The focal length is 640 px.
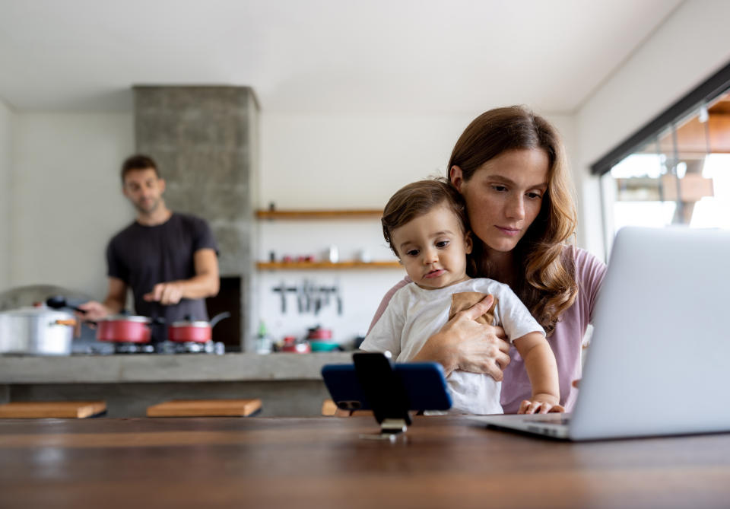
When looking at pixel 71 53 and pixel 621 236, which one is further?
pixel 71 53

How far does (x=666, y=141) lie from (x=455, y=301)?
3.84 metres

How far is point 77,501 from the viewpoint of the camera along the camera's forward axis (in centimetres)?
41

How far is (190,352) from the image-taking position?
2967mm

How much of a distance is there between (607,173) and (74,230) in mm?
4734

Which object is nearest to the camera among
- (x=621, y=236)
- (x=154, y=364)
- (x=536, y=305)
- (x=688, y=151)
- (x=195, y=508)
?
(x=195, y=508)

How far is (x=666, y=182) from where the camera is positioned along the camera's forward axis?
4543mm

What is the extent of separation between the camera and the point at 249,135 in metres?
5.35

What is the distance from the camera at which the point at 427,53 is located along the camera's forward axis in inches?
185

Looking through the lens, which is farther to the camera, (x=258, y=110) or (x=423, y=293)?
(x=258, y=110)

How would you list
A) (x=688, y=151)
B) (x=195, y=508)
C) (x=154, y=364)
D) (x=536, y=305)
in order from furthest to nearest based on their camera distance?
1. (x=688, y=151)
2. (x=154, y=364)
3. (x=536, y=305)
4. (x=195, y=508)

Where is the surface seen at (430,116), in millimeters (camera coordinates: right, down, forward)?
(613, -1290, 5918)

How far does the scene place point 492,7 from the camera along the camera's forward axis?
4.06 meters

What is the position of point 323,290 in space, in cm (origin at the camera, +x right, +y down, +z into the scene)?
(-37, 32, 562)

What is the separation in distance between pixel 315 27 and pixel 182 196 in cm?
180

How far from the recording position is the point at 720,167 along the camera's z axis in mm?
3889

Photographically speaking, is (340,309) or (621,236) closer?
(621,236)

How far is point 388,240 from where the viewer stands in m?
1.50

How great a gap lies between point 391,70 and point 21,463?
473 centimetres

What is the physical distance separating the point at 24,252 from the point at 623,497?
6046 millimetres

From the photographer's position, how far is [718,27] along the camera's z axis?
3.64 m

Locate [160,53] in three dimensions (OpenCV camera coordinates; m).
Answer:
(-1.51, -1.48, 4.68)

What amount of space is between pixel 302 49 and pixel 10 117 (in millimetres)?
2924
